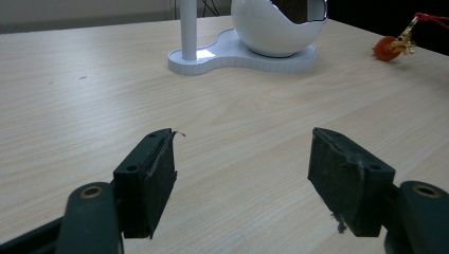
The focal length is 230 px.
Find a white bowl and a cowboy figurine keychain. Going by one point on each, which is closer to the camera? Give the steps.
White bowl: at (274, 37), depth ≈ 29.9 cm
Cowboy figurine keychain: at (392, 46), depth ≈ 38.5 cm
Compare the depths: 29.9 < 38.5
Closer: white bowl
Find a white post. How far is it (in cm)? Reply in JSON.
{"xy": [187, 12], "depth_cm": 27.4}
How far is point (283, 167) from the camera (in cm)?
19.0
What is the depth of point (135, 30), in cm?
42.8
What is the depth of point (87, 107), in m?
0.231
